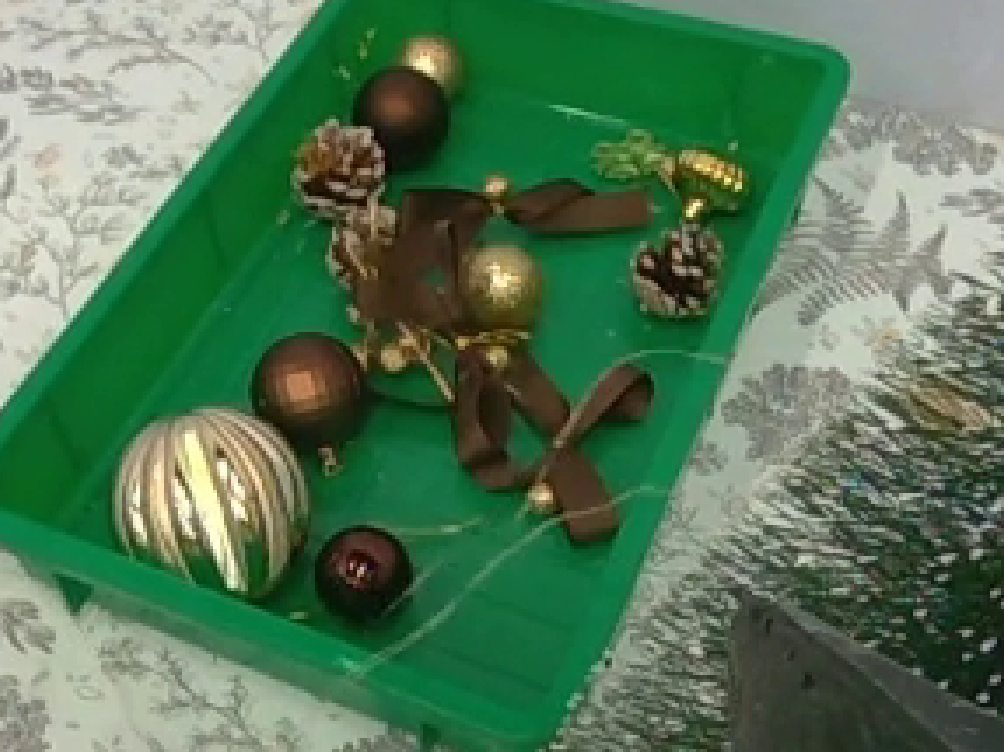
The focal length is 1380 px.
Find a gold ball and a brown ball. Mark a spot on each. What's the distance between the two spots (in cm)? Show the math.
Gold ball: pixel (505, 285), depth ≈ 57.6 cm
Brown ball: pixel (404, 103), depth ≈ 64.9 cm
Difference in the image plane ≈ 10.4 cm
Depth difference = 64.9 − 57.6 = 7.3 cm
Straight-line distance = √(difference in the image plane² + depth difference²) = √(10.4² + 7.3²) = 12.7 cm
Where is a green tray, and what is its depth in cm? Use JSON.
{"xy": [218, 278], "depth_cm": 62.4}
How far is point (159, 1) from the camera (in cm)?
78.4
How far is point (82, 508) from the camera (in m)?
0.568
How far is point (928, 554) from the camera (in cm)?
19.1
